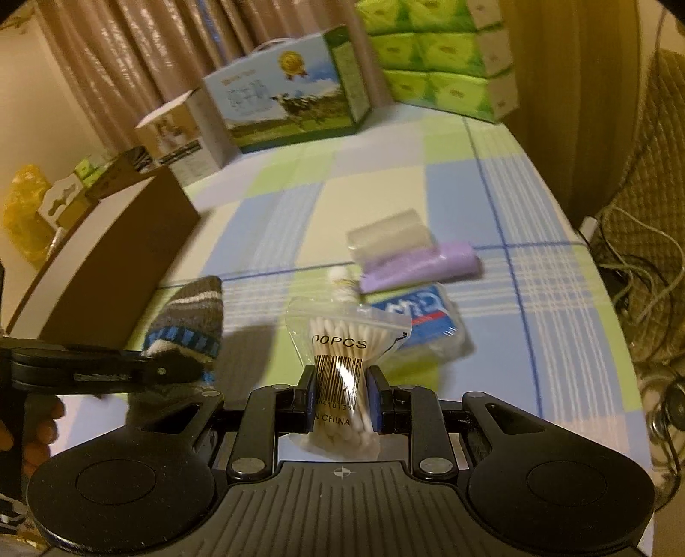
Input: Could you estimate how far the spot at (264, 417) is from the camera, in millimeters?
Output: 76mm.
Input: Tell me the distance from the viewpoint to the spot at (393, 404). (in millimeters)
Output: 95mm.
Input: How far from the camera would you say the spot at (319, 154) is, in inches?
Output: 20.3in.
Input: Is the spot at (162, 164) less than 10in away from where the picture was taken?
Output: No.
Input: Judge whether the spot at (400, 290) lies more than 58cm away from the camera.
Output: No.
